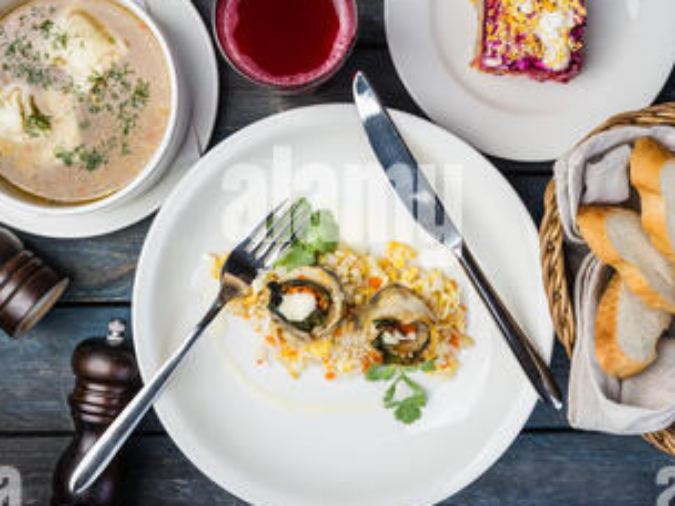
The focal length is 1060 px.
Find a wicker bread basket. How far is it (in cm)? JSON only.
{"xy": [562, 311], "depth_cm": 65.6}
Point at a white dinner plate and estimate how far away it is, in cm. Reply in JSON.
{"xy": [311, 411], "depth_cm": 71.6}
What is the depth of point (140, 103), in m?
0.666
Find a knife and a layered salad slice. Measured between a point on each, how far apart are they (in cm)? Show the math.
Knife: pixel (442, 231), depth ≈ 68.5 cm
Layered salad slice: pixel (534, 1), depth ≈ 67.4 cm
Gap in the image plane ≈ 15.7 cm
Depth gap = 68.5 - 67.4 = 1.1 cm
Distance = √(gap in the image plane² + depth gap²) = √(15.7² + 1.1²) = 15.7 cm
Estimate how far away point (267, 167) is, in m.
0.706
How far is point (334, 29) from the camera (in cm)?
67.3
